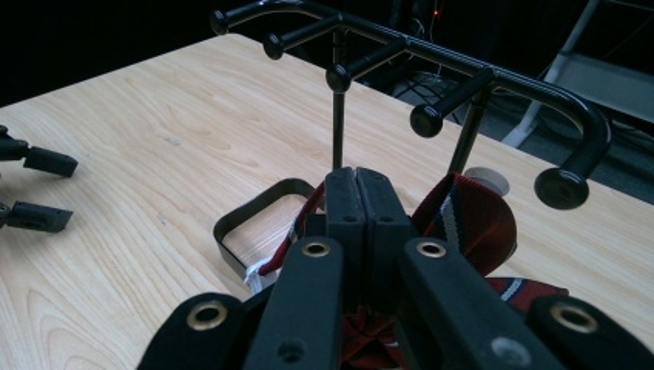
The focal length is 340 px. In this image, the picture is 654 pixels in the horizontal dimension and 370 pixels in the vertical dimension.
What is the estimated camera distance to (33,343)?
238mm

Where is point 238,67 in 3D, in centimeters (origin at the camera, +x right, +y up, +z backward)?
(-14.6, 19.5, -55.4)

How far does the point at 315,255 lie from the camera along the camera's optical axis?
0.070 meters

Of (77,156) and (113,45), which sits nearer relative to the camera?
(77,156)

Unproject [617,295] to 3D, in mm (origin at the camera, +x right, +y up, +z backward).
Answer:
(242, -92, -277)

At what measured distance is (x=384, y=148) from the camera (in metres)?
0.409

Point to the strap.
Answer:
(471, 221)

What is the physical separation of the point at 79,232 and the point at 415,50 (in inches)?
12.91

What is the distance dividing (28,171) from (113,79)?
0.696 ft

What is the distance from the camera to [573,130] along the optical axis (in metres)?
1.590

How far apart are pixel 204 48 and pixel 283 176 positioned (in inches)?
14.75

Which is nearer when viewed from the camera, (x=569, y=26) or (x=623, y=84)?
(x=623, y=84)

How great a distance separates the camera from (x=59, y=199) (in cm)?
33.7

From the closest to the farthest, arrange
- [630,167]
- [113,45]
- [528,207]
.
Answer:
[528,207] → [113,45] → [630,167]

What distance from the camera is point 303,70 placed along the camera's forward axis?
55.2cm

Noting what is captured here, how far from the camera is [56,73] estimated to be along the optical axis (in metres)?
0.819

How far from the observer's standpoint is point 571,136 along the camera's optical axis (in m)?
1.555

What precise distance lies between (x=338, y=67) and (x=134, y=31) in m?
1.040
